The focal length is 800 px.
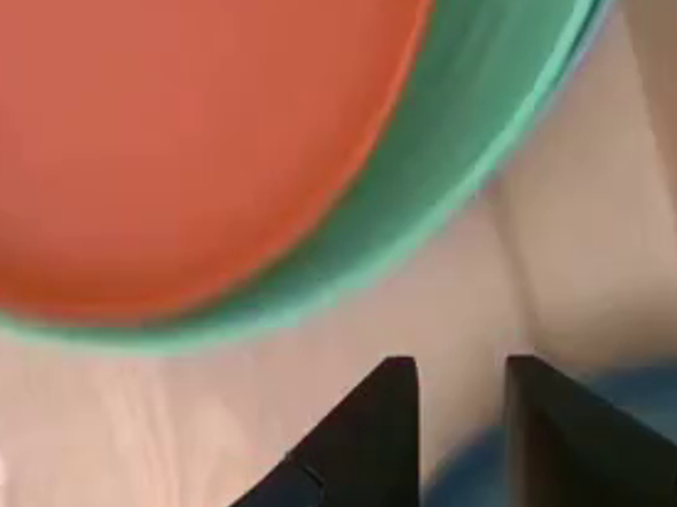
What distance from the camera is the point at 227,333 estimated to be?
0.20 meters

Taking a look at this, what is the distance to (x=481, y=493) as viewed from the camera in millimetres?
229

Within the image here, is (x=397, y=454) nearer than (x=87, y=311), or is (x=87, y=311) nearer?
(x=397, y=454)

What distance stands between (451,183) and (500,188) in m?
0.05

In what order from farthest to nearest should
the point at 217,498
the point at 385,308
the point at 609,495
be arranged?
the point at 217,498, the point at 385,308, the point at 609,495

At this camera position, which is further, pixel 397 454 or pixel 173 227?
pixel 173 227

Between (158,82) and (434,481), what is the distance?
13.6cm

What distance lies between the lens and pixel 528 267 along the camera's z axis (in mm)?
220

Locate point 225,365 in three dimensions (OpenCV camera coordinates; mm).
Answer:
(-35, 35, 251)

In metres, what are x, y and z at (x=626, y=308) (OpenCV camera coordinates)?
(0.080, 0.015, 0.215)

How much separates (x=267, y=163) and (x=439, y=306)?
7.0 cm

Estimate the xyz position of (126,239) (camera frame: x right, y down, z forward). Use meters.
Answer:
(-0.053, -0.003, 0.204)

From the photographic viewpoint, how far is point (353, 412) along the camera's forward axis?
0.09 m

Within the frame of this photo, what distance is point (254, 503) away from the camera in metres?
0.07

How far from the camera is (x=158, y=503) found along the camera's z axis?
268 mm

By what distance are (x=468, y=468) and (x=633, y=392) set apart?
0.171 feet

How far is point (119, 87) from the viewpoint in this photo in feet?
0.65

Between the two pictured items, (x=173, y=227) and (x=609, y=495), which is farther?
(x=173, y=227)

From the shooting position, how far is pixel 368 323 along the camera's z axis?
235 mm

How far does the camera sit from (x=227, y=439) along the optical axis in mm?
256

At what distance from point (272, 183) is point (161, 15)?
0.05 meters

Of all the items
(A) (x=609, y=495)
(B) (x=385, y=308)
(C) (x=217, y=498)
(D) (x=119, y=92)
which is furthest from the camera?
(C) (x=217, y=498)

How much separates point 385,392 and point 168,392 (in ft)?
0.59
